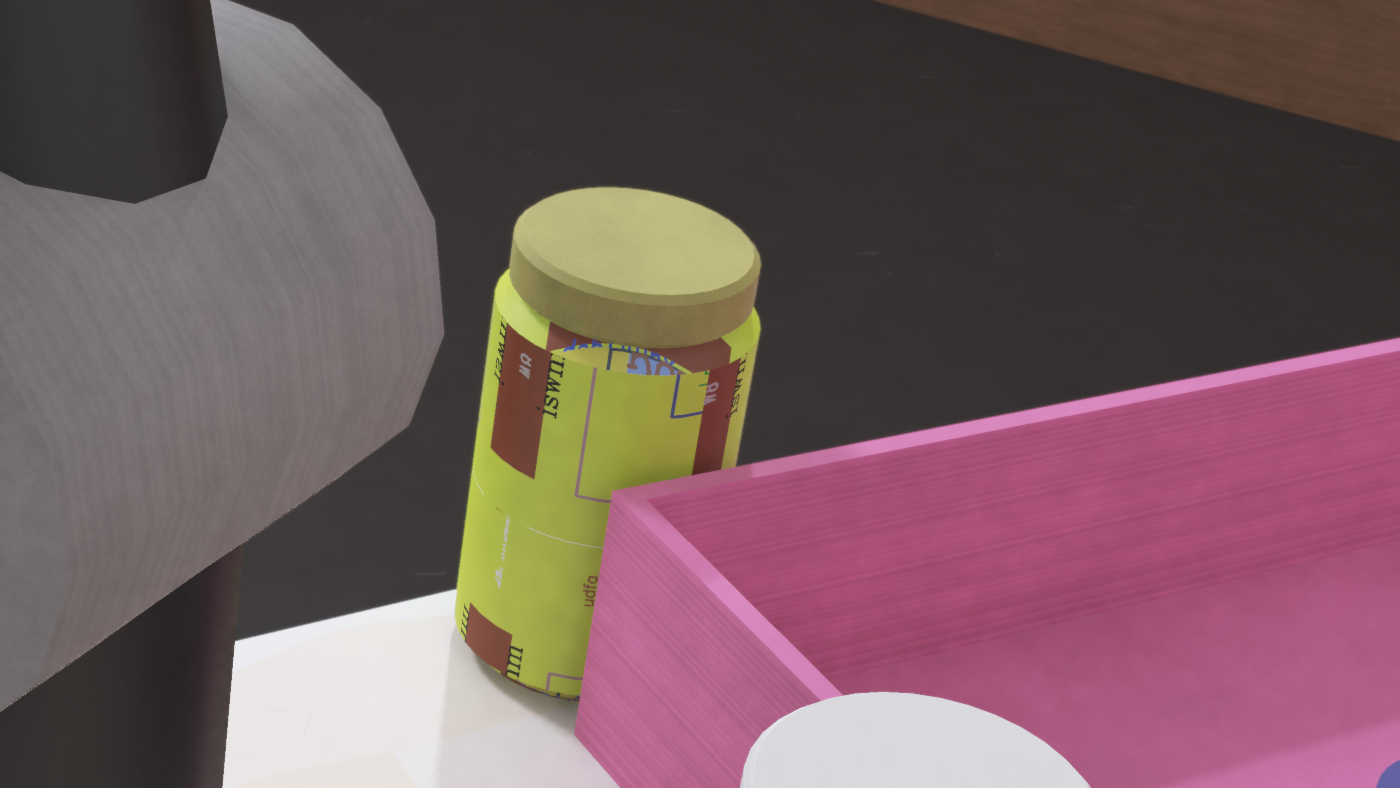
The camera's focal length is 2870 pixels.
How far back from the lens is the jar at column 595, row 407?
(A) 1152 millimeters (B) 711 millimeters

B

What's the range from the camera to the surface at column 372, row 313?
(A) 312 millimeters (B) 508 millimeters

B

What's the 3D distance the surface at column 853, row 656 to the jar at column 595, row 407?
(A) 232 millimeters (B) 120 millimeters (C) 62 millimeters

B

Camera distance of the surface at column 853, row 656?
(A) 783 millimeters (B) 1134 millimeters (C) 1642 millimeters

A

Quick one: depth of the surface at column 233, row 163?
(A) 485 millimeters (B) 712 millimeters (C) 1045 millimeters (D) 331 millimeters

A

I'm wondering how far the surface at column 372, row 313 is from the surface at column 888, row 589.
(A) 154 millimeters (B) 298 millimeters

B

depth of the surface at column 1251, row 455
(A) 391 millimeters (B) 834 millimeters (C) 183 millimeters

B

